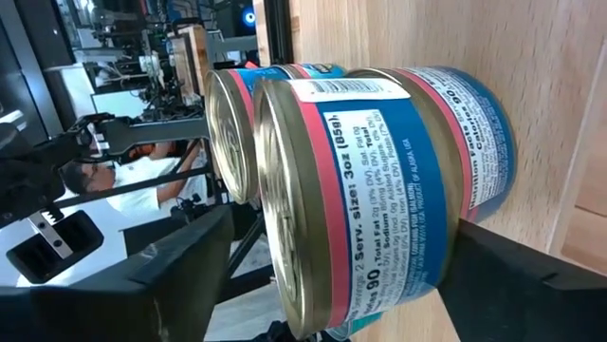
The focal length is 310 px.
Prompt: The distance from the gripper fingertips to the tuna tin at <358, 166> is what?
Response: 3.7 cm

